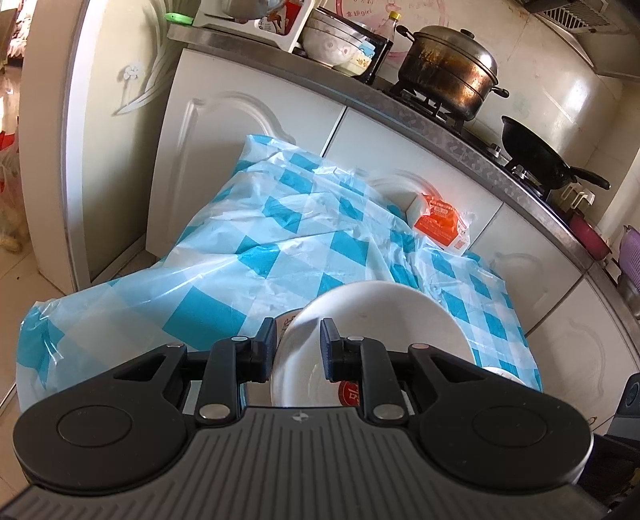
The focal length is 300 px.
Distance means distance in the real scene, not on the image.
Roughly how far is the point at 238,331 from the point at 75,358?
11.8 centimetres

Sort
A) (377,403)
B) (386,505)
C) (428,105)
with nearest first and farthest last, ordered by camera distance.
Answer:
(386,505), (377,403), (428,105)

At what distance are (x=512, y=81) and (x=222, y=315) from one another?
113.5 cm

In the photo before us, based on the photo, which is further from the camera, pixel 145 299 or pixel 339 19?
pixel 339 19

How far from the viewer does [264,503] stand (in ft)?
0.120

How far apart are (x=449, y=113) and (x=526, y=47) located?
562 millimetres

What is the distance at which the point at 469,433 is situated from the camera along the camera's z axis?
0.049m

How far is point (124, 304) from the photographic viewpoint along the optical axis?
6.81 inches

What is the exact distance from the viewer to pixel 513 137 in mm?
631

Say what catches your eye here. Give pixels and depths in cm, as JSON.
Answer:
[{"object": "red-and-white bowl", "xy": [380, 320], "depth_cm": 17.4}, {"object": "orange packet", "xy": [440, 224], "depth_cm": 51.1}, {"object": "blue checked tablecloth", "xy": [280, 248], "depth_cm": 30.7}, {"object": "steamer pot", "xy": [448, 76], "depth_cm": 54.9}, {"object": "black wok", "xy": [536, 152], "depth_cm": 59.3}]

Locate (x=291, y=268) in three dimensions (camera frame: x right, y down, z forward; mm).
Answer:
(-22, 9, 291)

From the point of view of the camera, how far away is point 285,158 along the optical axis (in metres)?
0.490

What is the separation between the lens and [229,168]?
0.608 metres

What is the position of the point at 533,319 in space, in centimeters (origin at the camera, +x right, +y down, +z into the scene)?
(53.6, 14.8, 57.7)

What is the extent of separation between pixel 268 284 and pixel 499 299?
455 mm

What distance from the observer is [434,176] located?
0.555 meters

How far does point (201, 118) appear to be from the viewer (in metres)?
0.563

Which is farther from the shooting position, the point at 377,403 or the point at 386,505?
the point at 377,403
